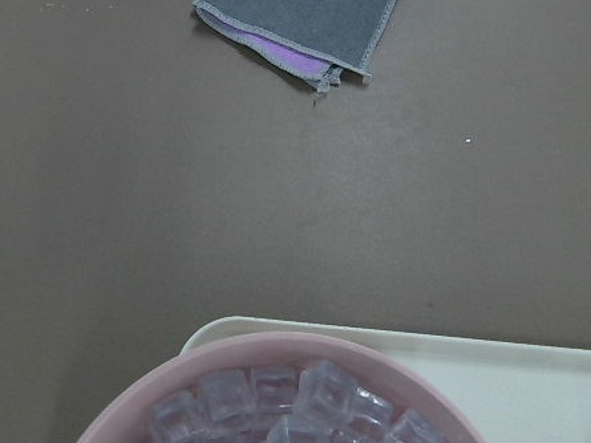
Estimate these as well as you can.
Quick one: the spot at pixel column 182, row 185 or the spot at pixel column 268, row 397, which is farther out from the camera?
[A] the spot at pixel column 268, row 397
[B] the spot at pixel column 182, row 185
B
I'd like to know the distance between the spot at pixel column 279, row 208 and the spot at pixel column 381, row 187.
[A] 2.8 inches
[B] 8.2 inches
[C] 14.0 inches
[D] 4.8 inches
A
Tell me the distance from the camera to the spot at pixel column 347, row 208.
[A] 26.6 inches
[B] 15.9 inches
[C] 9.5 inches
B
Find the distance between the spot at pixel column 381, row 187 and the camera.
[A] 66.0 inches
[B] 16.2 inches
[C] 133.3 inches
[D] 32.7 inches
B
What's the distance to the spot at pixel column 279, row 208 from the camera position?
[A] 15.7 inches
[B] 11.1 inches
A
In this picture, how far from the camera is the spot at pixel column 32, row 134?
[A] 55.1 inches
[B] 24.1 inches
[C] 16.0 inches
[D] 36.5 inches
C
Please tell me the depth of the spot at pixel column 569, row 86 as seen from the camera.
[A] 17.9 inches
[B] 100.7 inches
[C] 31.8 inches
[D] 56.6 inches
A
